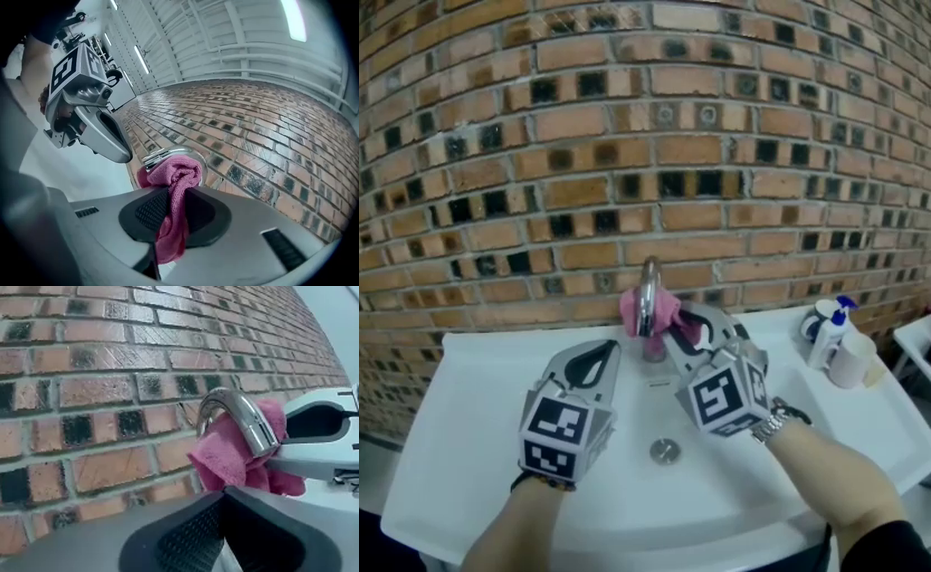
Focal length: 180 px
the depth at the spout @ <238, 417>? -> 134mm.
Guess how far the spot at <88, 416> is from the lens. -> 269mm.
Quick one: depth of the spot at <264, 434>? -> 120mm.
Need to know the nearer one: the spot at <126, 287> or the spot at <244, 344>. -> The spot at <126, 287>.
the spot at <99, 462> or the spot at <246, 398> nearer to camera -> The spot at <246, 398>.
Estimate, in the real 3D scene, the distance from the spout @ <238, 417> to the spot at <264, 434>. -> 25mm.
the depth at the spot at <342, 413>? -> 120mm.
